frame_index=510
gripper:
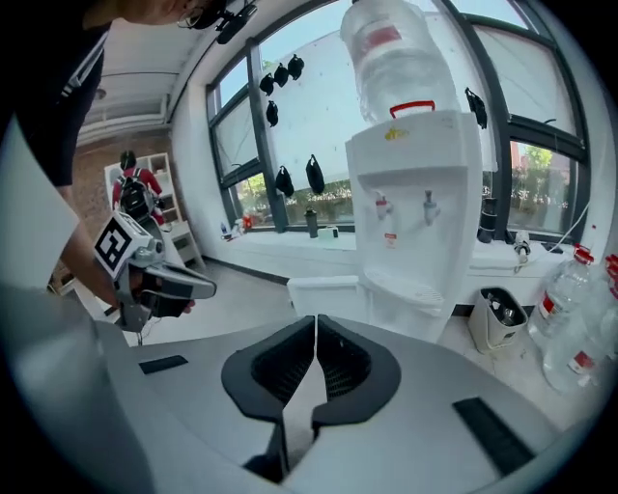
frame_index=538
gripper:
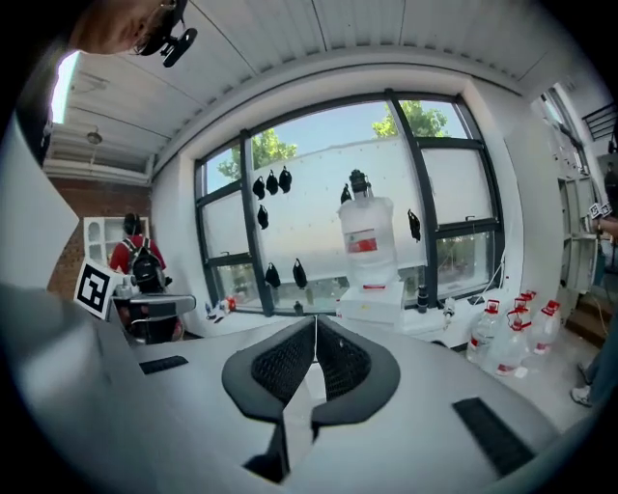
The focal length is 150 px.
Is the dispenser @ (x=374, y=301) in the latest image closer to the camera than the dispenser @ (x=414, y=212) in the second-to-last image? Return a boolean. False
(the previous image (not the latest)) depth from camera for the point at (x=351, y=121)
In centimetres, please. 77.2 cm
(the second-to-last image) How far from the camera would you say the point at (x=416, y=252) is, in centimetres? 32.3 cm
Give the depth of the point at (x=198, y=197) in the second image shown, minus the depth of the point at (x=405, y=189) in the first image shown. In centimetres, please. 136.2 cm
